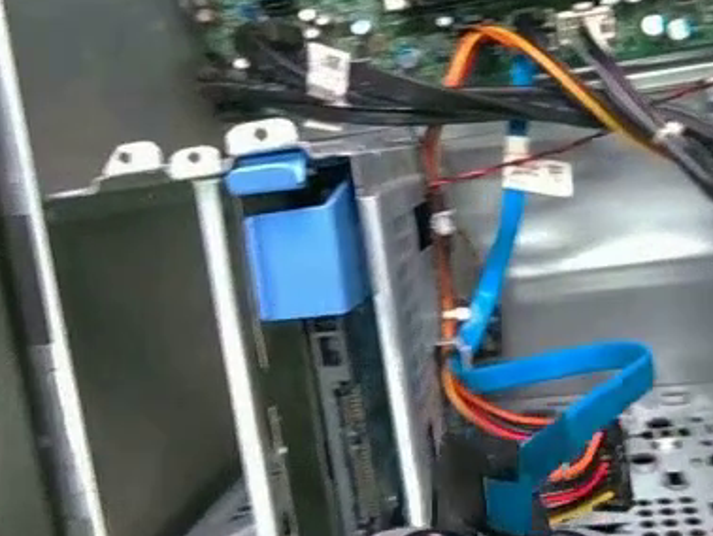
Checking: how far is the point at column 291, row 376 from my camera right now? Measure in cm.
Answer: Close to 19.4 cm.
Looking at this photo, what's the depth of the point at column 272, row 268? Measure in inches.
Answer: It's roughly 7.3 in from the lens.
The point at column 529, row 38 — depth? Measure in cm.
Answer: Depth: 25.0 cm.
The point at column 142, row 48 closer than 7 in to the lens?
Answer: no
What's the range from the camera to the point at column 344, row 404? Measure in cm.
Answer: That's 19.2 cm.
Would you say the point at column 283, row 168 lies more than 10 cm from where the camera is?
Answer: yes
